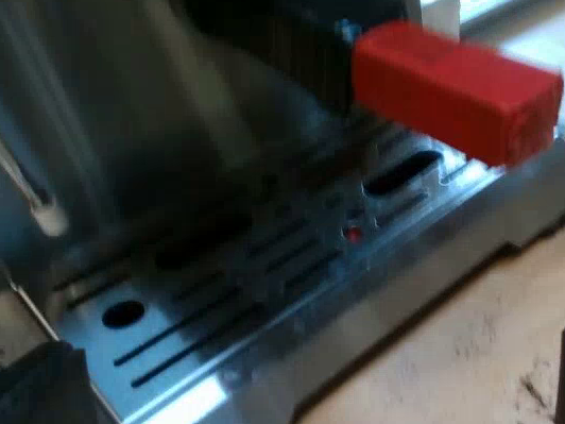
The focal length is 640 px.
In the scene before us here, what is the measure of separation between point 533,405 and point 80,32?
0.261 meters

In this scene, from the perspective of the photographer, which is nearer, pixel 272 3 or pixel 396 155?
pixel 272 3

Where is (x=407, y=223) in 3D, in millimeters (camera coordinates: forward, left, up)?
(317, -62, -6)

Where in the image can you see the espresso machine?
(173, 128)

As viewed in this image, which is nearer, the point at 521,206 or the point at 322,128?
the point at 521,206

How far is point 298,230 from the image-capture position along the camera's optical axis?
323mm

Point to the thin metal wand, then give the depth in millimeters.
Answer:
(24, 181), 294 millimeters

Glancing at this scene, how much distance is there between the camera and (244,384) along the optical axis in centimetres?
25.5

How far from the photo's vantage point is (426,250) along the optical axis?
309 mm

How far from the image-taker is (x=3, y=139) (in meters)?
0.287

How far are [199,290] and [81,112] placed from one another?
9.8cm

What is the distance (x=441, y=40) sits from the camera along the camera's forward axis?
6.04 inches

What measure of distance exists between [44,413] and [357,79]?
103 millimetres

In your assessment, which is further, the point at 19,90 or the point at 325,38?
the point at 19,90

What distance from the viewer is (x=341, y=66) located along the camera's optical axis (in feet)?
0.525

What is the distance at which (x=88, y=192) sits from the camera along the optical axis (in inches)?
12.62

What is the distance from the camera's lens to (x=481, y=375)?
0.305 metres

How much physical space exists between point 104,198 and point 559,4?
529 mm

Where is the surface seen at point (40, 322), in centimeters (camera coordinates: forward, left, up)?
(29.4, 10.8, -5.0)
